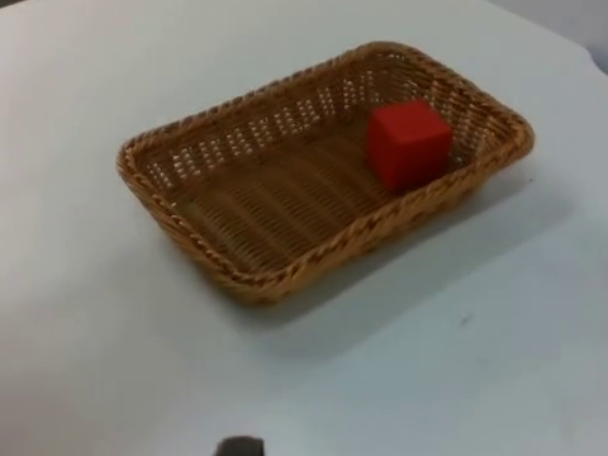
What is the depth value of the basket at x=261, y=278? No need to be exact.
51 centimetres
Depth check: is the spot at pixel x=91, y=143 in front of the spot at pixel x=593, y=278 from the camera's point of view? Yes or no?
No
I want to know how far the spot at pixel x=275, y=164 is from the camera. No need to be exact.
67 centimetres
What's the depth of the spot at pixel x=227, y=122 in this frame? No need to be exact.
64 centimetres
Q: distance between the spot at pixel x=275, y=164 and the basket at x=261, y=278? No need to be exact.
18 centimetres
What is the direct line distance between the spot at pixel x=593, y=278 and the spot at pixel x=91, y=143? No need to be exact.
44 centimetres
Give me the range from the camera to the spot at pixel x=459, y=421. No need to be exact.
49 centimetres
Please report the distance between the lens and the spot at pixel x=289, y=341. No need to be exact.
54 centimetres
